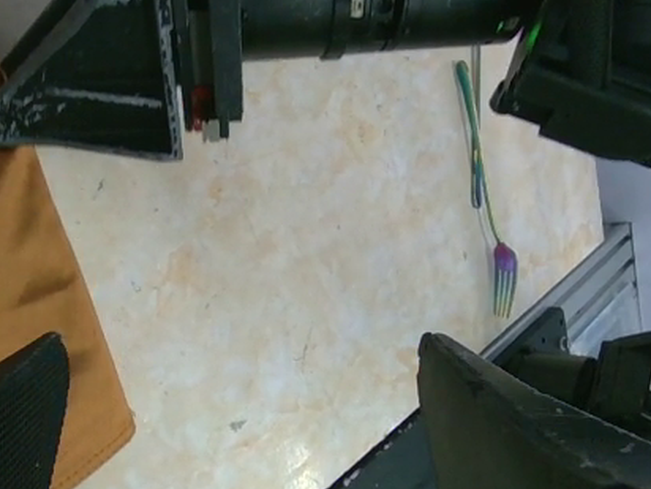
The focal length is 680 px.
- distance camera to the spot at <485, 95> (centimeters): 58.9
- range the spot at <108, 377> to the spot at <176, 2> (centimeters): 17.1
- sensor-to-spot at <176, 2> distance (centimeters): 21.6
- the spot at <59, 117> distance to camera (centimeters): 24.9
